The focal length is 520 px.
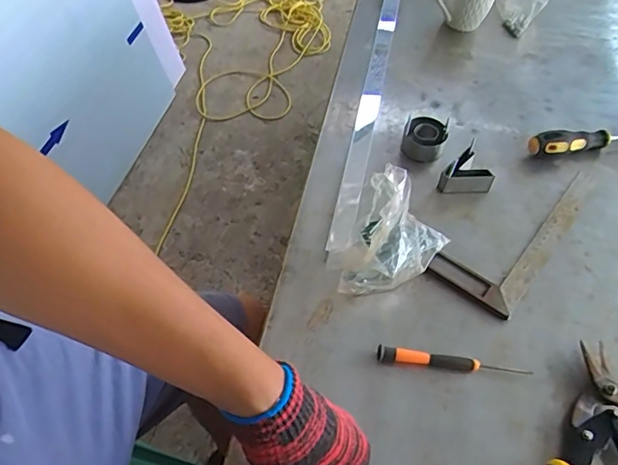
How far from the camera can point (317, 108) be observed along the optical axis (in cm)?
186.0

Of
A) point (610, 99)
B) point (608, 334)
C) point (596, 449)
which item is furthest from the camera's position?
point (610, 99)

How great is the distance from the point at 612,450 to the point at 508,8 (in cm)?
76.1

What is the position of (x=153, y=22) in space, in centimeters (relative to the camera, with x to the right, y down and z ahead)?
(-51.4, -69.2, 174.8)

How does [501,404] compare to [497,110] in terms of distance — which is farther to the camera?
[497,110]

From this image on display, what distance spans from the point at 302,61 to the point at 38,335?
1751 mm

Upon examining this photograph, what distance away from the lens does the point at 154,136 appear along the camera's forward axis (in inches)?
66.90

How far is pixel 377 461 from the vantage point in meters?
0.443

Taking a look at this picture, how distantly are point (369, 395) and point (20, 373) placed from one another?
0.306 metres

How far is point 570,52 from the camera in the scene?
0.829 meters

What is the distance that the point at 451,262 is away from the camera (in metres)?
0.558

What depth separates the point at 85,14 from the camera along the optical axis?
155.8 cm

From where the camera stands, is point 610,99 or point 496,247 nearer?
point 496,247

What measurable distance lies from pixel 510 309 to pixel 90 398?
41.4 centimetres

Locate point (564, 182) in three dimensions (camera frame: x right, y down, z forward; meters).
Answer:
(0.319, -0.062, 0.637)

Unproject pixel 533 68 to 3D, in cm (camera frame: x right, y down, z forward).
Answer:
(33.9, -24.7, 77.6)

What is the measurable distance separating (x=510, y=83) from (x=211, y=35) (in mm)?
1578

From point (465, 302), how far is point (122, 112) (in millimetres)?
1448

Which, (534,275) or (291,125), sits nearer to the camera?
(534,275)

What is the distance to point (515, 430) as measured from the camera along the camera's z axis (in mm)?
458

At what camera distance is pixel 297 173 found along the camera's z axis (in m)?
1.624

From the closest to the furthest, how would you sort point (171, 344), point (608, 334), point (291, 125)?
point (171, 344) < point (608, 334) < point (291, 125)

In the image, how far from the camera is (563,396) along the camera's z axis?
0.473 m
